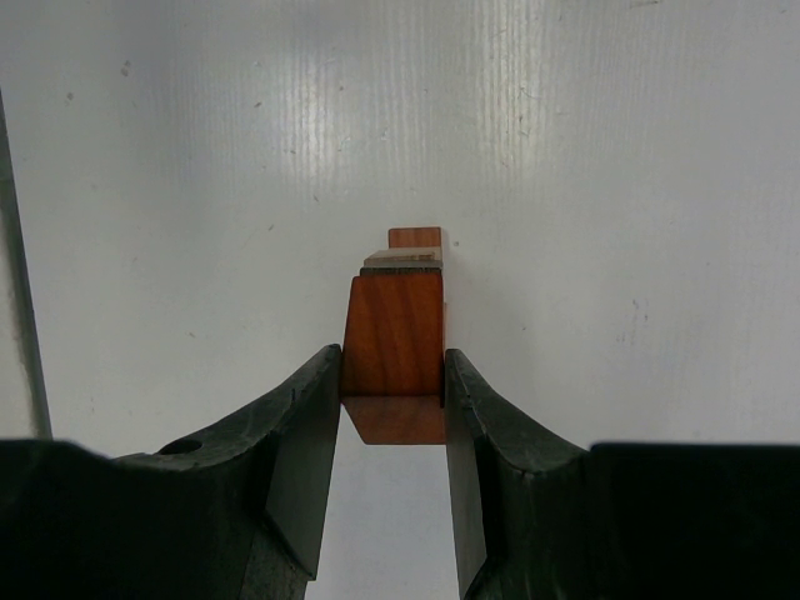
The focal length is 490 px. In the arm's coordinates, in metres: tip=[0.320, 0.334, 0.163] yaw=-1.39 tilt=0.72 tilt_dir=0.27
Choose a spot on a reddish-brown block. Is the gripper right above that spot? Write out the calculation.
Reddish-brown block: pixel (394, 335)
Where the gripper would land: (392, 358)
Offset right in the image: about 0.000 m
Offset up in the image: about 0.006 m
Image right, in the arm's axes = (cos(yaw), sin(yaw)) = (cos(-1.39), sin(-1.39)) = (0.180, -0.984)
Image up, in the arm's axes = (-sin(yaw), cos(yaw)) = (0.984, 0.180)
Move = offset right * image right + offset up * image up = 0.000 * (0.180, -0.984) + 0.006 * (0.984, 0.180) = (0.006, 0.001) m
New position = tip + move = (0.320, 0.334) + (0.006, 0.001) = (0.326, 0.335) m
Distance to move = sqrt(0.006^2 + 0.001^2) = 0.006 m
Lined up (within 0.02 m)? 0.006 < 0.02, so yes
